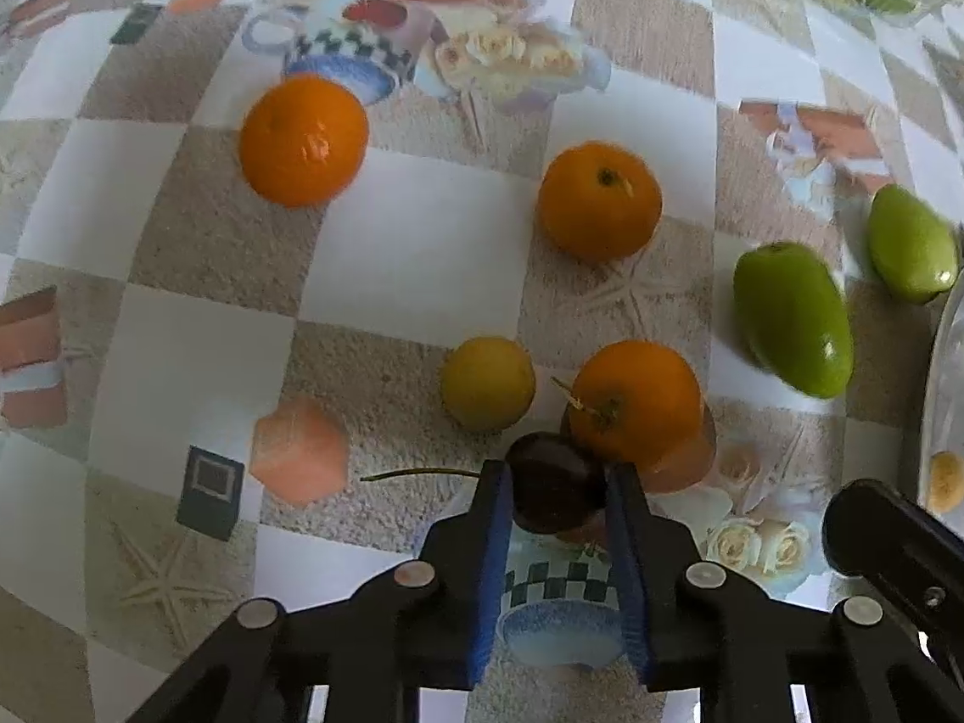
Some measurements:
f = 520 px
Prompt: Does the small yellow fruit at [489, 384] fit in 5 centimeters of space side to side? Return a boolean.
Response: True

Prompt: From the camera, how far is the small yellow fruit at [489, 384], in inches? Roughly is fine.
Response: 5

